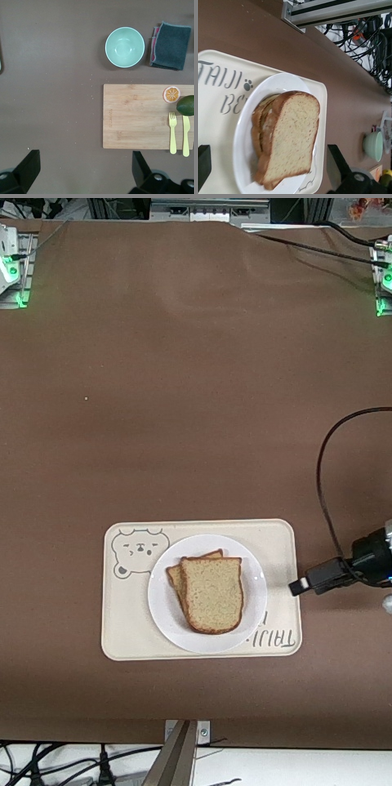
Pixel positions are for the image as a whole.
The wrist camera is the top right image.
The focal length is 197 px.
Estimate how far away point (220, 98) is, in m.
0.29
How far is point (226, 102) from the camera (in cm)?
29.3
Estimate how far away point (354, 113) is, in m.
0.73
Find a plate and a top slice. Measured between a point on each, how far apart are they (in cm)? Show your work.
Plate: at (244, 153), depth ~ 31.4 cm
Top slice: at (292, 140), depth ~ 30.9 cm
Difference in the image plane ~ 8.1 cm
Depth difference = 31.4 - 30.9 = 0.5 cm
Total distance = sqrt(difference in the image plane**2 + depth difference**2) = sqrt(8.1**2 + 0.5**2) = 8.1 cm
